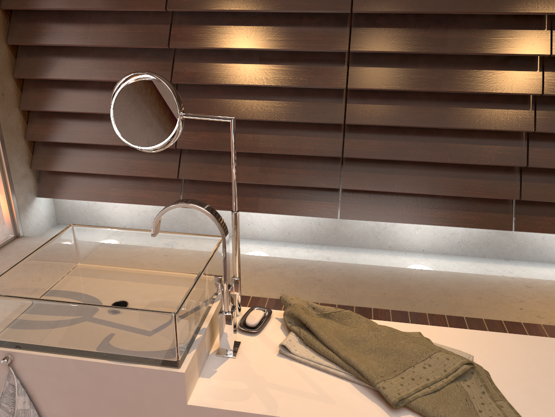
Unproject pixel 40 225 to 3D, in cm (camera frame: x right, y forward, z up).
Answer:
(-158, 322, -11)

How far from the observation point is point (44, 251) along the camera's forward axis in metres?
1.13

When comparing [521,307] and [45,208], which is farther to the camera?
[45,208]

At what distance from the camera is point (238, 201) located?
9.66ft

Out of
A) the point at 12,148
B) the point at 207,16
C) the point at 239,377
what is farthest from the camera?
the point at 12,148

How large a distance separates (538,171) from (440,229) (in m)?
0.63

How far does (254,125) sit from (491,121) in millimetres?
1290

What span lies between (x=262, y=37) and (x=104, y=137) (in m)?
1.14

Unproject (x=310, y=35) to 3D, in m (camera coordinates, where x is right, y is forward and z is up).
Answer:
(0.17, 2.53, 0.91)

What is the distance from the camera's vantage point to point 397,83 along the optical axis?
2.53 m

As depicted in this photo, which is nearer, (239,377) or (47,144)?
(239,377)

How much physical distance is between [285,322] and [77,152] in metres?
2.35

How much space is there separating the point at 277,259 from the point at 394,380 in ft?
6.02

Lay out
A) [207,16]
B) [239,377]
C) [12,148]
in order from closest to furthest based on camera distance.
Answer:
1. [239,377]
2. [207,16]
3. [12,148]

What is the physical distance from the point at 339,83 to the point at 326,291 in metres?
1.10

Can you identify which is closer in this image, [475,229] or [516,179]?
[516,179]

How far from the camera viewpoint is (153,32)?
266 centimetres

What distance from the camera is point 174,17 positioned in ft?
8.72

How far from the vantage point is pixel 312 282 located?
2558 mm

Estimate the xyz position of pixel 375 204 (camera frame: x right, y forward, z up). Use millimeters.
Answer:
(580, 2832, 21)

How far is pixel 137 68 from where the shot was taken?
2.75m

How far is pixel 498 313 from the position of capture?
2.30 metres

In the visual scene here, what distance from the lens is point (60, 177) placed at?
3.13 meters
